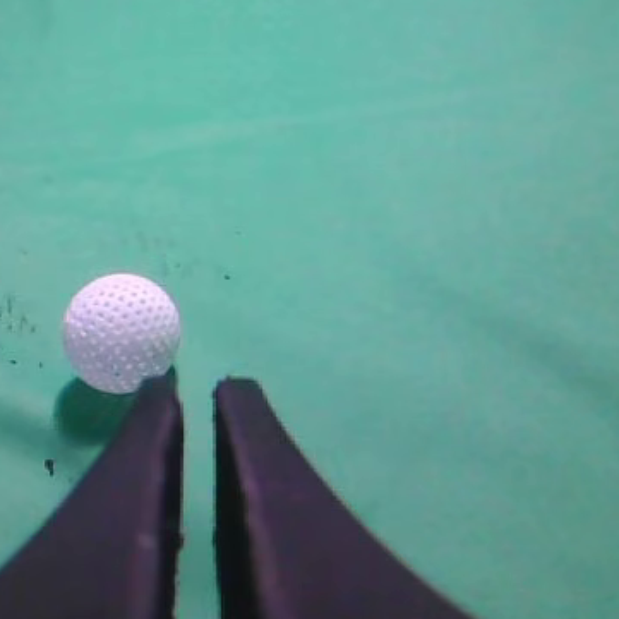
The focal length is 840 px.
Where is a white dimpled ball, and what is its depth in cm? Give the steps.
Location: (122, 333)
Opposite edges: (122, 273), (122, 393)
Apparent span = 393 - 273 = 120 px
Actual span ~ 3.9 cm
Depth = focal length * actual span / apparent span = 840 * 3.9 / 120 = 27.3 cm
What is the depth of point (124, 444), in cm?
9.4
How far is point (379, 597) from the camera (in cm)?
6.8
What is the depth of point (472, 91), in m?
0.364
